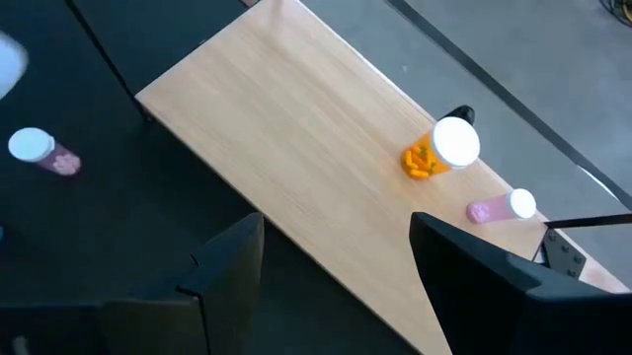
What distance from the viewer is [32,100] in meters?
0.312

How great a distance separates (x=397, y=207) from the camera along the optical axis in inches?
12.58

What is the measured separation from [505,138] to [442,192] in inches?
54.99

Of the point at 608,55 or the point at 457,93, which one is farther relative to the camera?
the point at 608,55

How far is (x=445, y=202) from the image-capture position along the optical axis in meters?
0.332

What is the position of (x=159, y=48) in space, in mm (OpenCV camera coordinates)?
(-171, -142, 354)

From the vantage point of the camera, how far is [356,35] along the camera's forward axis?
4.815ft

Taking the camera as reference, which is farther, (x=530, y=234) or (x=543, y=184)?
(x=543, y=184)

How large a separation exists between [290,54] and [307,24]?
0.046 m

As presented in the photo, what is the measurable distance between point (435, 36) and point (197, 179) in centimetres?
158.9

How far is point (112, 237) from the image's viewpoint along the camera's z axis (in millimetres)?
296

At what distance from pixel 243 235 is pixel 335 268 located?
0.219 meters

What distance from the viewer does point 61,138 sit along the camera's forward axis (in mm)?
309

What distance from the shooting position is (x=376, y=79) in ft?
1.156

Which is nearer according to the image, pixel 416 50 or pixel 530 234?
pixel 530 234

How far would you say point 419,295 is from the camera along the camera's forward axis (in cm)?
30.2

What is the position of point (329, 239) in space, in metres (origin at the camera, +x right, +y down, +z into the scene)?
(0.014, 0.057, 0.297)

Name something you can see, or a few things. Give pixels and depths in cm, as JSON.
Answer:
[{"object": "pink bottle", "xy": [499, 206], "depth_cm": 30.0}, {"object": "orange bottle", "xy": [441, 149], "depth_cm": 27.1}]
